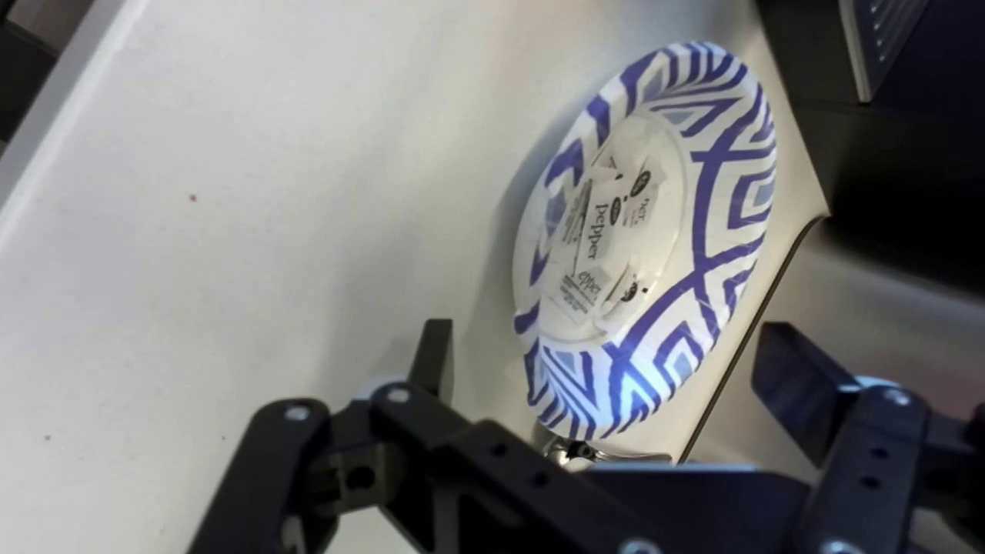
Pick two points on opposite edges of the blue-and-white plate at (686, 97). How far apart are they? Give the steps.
Real size ≈ 13.8 cm
Edges: (535, 411), (746, 66)
Size in pixels = √((746 - 535)² + (411 - 66)²) = 404 px
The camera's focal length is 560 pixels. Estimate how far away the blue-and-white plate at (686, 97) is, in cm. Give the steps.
Depth = focal length · real size / size in pixels = 560 · 13.8 / 404 = 19.1 cm
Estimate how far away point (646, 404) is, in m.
0.238
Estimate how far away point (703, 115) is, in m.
0.215
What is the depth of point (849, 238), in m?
0.354
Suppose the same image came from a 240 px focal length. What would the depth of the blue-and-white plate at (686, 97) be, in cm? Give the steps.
Depth = focal length · real size / size in pixels = 240 · 13.8 / 404 = 8.2 cm
